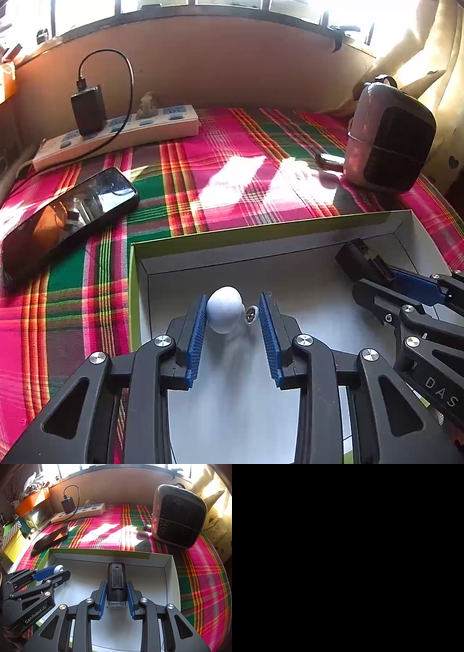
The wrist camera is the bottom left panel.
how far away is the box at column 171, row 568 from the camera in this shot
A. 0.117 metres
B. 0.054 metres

A

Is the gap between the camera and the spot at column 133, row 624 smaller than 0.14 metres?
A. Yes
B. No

A

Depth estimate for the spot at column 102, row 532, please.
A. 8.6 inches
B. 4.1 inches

A

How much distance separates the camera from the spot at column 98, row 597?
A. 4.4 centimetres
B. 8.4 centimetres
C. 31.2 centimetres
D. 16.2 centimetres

B

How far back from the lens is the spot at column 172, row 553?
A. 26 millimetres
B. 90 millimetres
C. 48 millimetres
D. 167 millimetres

D

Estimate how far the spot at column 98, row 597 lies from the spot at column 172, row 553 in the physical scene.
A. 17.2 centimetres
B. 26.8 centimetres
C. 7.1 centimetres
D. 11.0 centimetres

A

